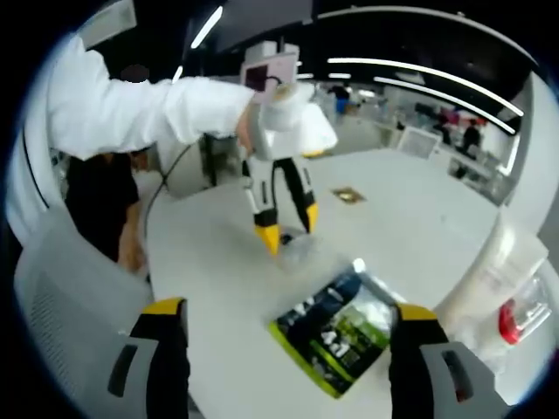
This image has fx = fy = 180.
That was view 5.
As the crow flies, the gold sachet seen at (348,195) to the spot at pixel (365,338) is 0.33 m.
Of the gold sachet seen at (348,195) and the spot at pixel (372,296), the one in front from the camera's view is the spot at pixel (372,296).
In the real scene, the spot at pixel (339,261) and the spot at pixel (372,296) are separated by 0.08 m, point to point.
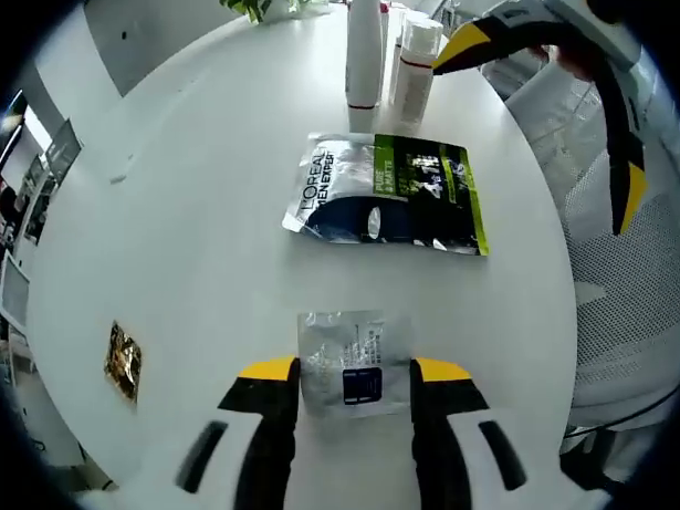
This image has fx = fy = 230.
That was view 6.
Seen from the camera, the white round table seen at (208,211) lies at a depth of 0.18 m.
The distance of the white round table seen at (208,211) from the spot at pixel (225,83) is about 0.29 m.
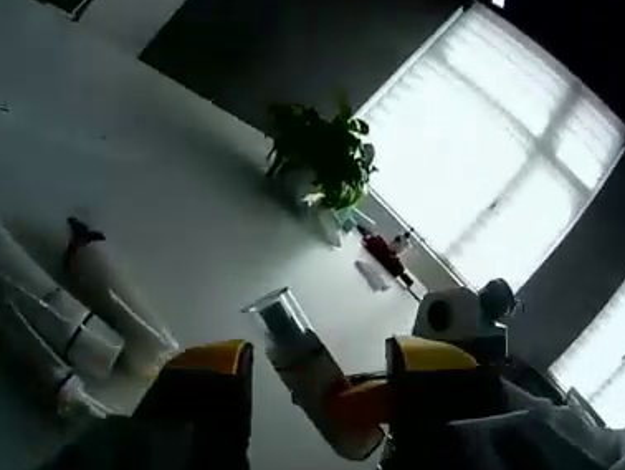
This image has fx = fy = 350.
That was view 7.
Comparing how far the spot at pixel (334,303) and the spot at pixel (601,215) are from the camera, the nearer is the spot at pixel (334,303).
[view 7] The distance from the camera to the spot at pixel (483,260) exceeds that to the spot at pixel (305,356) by 2.08 m.
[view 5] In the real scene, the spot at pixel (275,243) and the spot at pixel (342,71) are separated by 4.28 m, point to point.
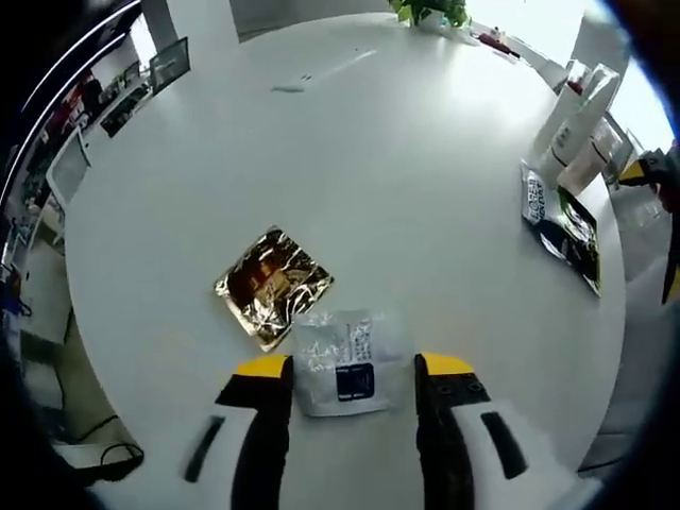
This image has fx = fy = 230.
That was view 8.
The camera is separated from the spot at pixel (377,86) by 0.24 m.
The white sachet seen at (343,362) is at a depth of 0.12 m.
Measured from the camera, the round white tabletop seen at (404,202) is 0.16 m away.
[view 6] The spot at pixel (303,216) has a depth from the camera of 0.17 m.
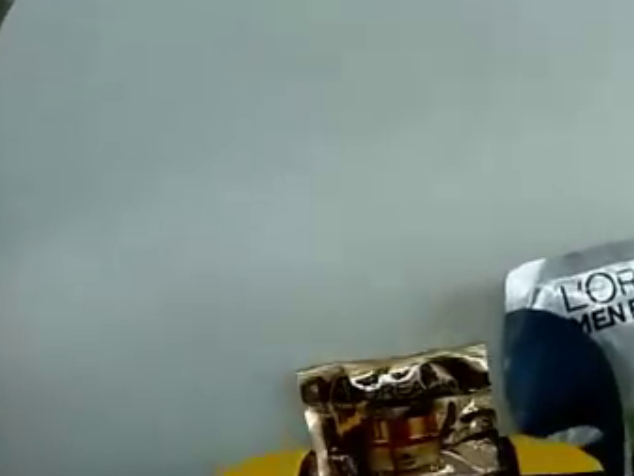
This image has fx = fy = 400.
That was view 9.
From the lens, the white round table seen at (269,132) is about 0.16 m away.
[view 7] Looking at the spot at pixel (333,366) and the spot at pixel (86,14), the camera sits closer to the spot at pixel (333,366).
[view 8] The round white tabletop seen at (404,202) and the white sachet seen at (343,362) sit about 0.12 m from each other.
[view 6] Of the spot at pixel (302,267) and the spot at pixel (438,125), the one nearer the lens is the spot at pixel (302,267).
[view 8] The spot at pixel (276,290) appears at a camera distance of 0.14 m.
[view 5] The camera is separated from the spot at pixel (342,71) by 2.91 m.
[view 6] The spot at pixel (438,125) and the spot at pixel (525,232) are 0.15 m apart.
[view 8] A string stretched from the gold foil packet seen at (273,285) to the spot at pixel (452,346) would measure 0.12 m.
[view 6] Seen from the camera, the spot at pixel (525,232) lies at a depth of 0.17 m.
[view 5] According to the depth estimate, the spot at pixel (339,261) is 0.27 m from the camera.
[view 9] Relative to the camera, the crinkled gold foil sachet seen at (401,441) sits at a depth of 0.10 m.
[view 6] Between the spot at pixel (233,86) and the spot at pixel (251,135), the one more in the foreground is the spot at pixel (251,135).
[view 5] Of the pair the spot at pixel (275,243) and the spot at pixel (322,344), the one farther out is the spot at pixel (275,243).
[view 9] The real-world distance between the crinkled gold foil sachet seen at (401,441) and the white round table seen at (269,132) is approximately 0.12 m.
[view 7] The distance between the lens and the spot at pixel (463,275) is 2.31 m.
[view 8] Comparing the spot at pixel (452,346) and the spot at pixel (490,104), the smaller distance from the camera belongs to the spot at pixel (452,346).
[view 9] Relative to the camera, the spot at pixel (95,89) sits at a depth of 0.19 m.
